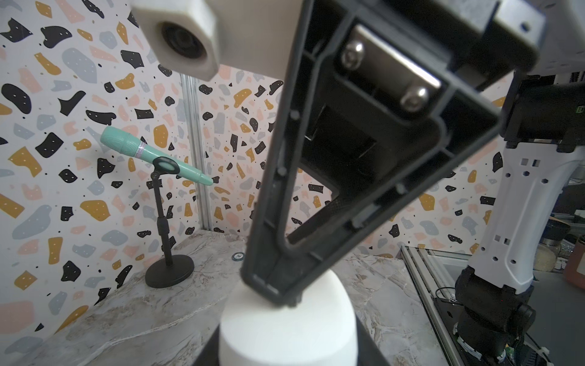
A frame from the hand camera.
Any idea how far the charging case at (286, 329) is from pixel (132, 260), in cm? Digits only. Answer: 66.9
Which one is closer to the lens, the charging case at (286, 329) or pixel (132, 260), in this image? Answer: charging case at (286, 329)
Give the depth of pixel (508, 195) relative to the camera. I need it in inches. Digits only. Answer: 11.3
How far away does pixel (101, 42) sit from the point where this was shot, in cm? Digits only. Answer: 45.1
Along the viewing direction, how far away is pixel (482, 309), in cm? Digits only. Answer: 32.4
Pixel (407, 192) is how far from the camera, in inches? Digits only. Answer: 2.4
